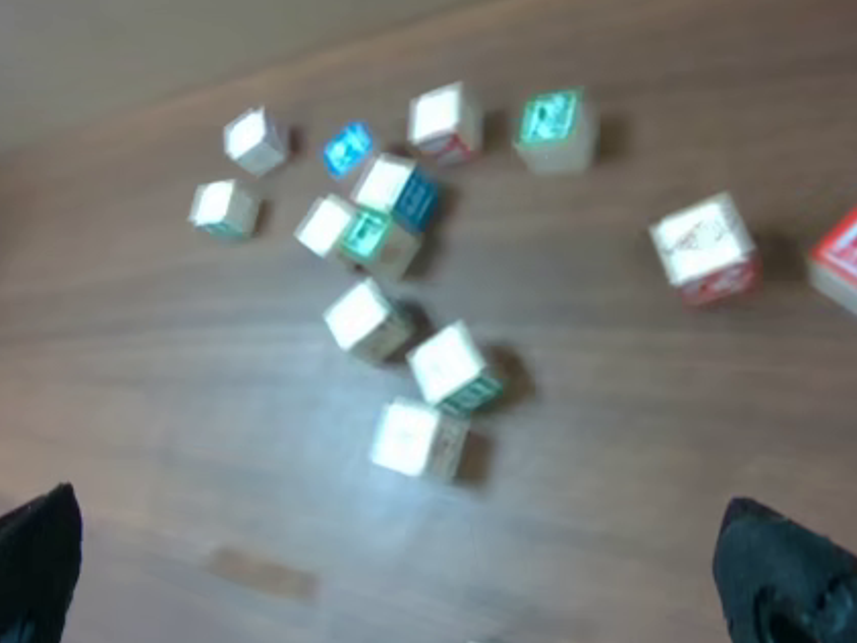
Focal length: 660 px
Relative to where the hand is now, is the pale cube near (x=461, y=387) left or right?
right
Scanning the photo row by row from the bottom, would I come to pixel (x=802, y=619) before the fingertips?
yes
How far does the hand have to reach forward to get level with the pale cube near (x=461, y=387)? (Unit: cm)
approximately 19.3 centimetres
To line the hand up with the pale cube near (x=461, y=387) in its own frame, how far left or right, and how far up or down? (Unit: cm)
right by 2.8 centimetres, down by 10.2 centimetres
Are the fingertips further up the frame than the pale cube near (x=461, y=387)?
no
